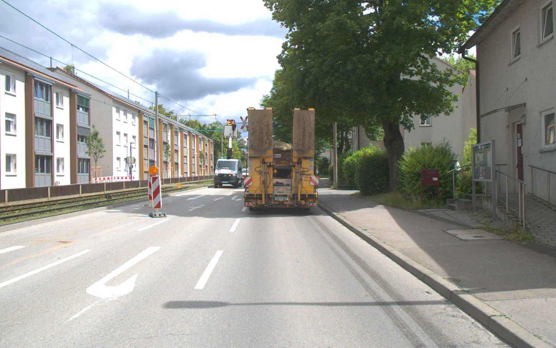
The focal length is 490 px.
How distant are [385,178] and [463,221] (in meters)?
11.0

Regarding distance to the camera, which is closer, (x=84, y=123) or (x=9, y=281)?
(x=9, y=281)

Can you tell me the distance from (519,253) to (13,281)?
7730 millimetres

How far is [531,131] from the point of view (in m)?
14.3

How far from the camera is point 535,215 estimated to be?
440 inches

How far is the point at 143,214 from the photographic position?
17.3 meters

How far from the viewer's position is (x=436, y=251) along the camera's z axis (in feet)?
28.1

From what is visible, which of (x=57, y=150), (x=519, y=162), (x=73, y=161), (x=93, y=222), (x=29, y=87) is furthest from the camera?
(x=73, y=161)

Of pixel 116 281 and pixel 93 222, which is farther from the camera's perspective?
pixel 93 222

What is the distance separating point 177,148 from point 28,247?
70106mm

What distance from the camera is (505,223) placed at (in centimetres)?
1178

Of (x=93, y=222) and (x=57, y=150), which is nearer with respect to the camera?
(x=93, y=222)

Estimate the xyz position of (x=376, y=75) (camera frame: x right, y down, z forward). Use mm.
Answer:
(3866, -3677, 19267)

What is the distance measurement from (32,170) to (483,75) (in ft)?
99.7

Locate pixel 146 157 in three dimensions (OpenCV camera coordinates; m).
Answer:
(-16.66, -1.99, 62.31)

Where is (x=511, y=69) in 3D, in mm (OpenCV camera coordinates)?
(7545, -3197, 15814)

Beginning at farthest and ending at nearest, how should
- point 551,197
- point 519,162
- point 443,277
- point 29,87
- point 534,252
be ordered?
point 29,87 > point 519,162 > point 551,197 > point 534,252 > point 443,277

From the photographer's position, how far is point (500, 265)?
7182mm

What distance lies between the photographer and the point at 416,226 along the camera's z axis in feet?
40.0

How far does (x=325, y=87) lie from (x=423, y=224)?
9082 mm

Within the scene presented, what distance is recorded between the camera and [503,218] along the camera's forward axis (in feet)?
40.6

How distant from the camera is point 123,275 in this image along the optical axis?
719cm

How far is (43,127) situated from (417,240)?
3427 centimetres
